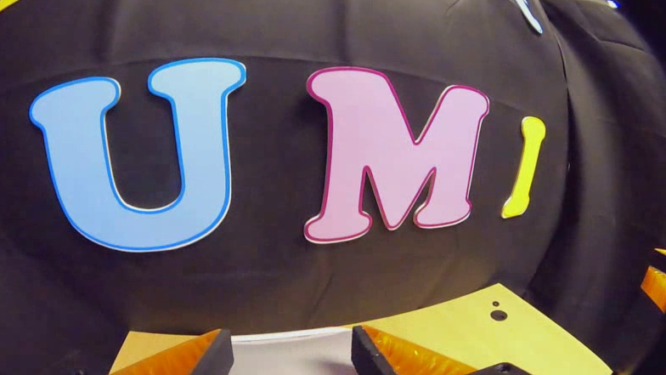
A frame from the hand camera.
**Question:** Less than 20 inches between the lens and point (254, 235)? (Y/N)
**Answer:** Y

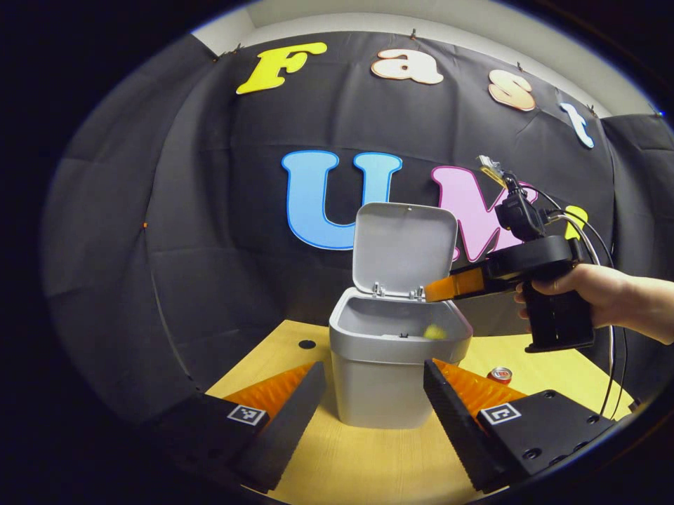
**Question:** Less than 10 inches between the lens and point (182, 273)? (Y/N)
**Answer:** N

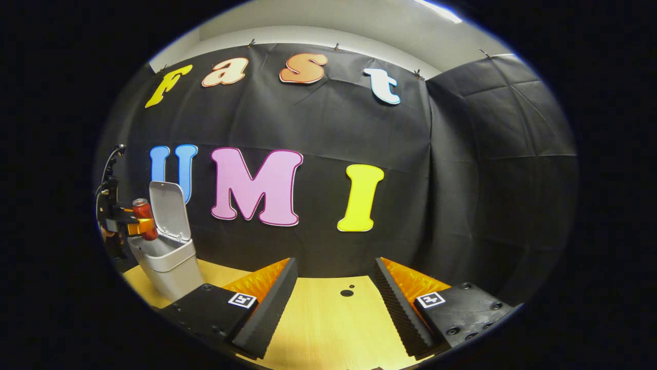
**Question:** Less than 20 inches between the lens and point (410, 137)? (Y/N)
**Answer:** N

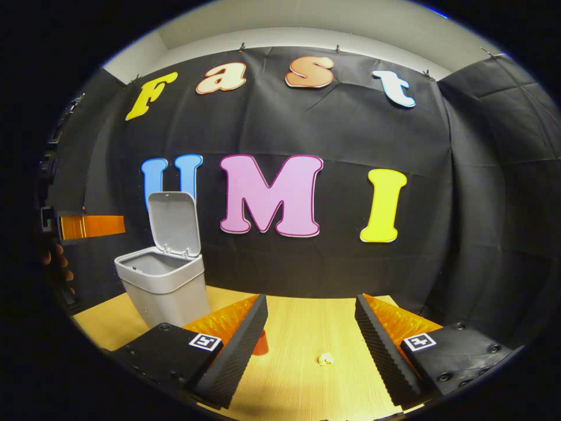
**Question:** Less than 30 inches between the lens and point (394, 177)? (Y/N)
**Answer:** Y

